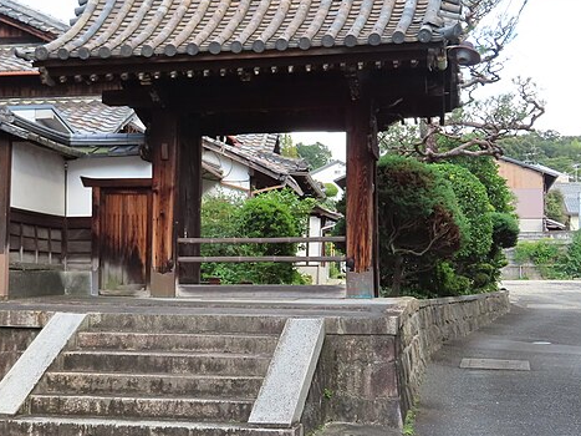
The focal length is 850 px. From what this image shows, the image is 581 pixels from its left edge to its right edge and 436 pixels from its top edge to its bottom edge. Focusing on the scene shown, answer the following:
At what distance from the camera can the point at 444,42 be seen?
10070mm

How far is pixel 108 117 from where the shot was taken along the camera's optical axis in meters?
18.2

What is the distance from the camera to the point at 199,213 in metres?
13.5

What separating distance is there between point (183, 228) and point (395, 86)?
3754 millimetres

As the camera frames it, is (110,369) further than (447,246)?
No

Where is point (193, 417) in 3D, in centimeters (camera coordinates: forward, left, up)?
(792, 91, -186)

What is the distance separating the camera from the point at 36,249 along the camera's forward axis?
12974mm

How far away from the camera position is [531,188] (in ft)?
233

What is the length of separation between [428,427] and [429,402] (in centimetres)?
147

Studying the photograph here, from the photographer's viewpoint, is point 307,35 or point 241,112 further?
point 241,112

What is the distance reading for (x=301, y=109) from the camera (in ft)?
41.7

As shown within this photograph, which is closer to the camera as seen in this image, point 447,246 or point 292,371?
point 292,371

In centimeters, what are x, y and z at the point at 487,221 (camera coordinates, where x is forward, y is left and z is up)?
(2244, -509, -7)

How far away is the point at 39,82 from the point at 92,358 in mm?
12740

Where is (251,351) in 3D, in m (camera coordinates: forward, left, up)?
(8.97, 0.41, -1.41)

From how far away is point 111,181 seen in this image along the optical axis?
1377 centimetres

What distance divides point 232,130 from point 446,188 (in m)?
5.16

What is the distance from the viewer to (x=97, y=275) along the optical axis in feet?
45.5

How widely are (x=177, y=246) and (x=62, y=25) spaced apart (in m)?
11.0

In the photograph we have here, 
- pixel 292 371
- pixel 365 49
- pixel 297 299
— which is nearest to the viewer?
pixel 292 371

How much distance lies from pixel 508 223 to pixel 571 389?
14649 mm

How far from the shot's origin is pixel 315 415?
827 cm

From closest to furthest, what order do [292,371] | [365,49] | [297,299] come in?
1. [292,371]
2. [365,49]
3. [297,299]
